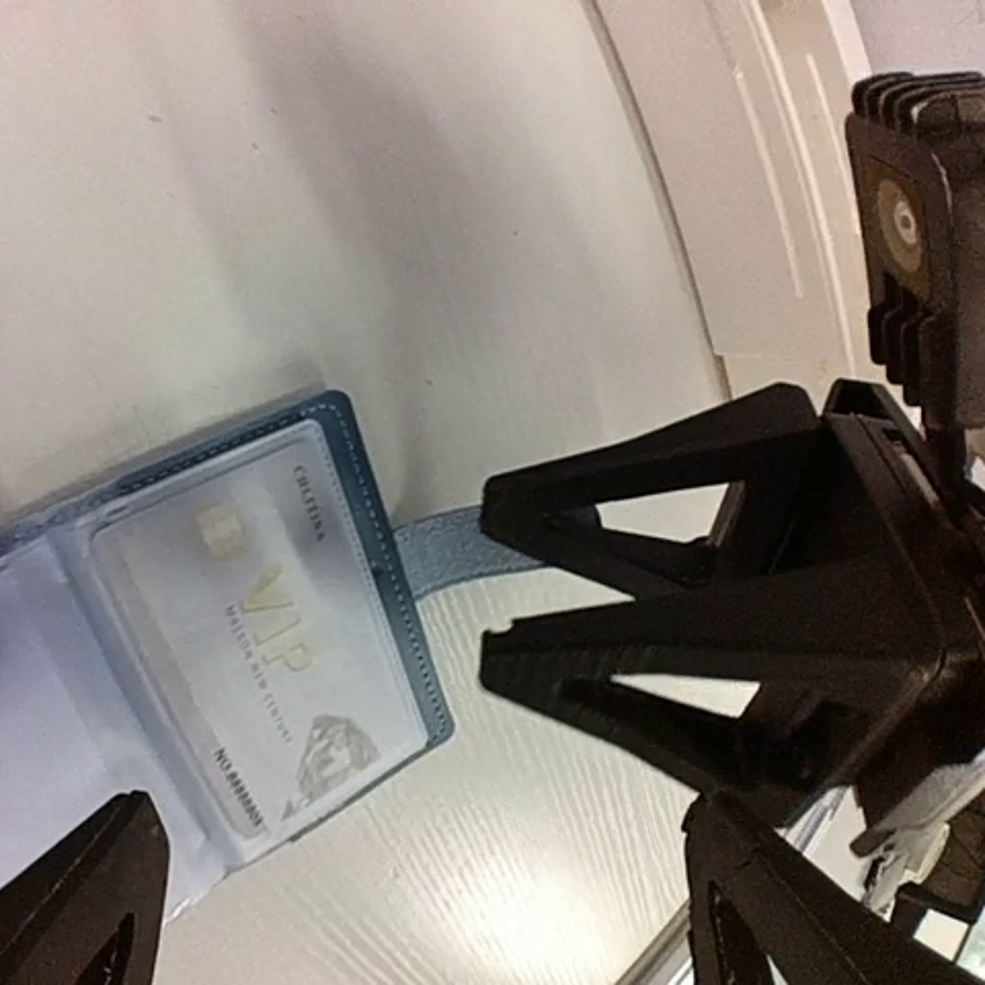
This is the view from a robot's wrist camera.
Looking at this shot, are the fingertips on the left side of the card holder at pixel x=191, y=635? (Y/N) N
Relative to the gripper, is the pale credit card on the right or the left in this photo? left
